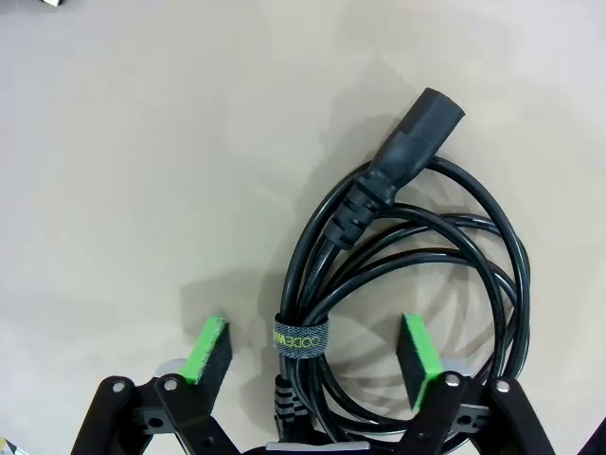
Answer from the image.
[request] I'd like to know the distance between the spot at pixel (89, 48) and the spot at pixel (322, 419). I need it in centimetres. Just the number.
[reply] 19.7
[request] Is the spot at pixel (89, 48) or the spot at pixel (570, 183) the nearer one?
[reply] spot at pixel (89, 48)
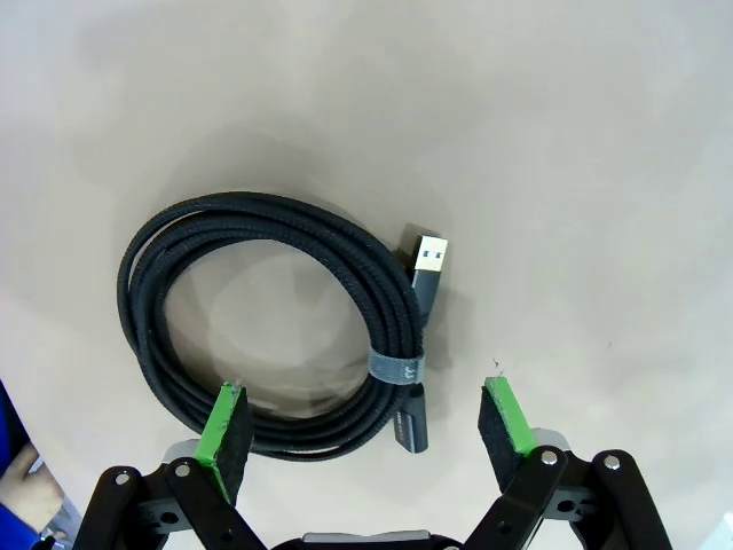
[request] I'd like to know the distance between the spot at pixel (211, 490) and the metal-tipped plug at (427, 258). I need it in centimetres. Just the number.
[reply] 10.2
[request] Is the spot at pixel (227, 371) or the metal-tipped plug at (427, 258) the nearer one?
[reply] metal-tipped plug at (427, 258)
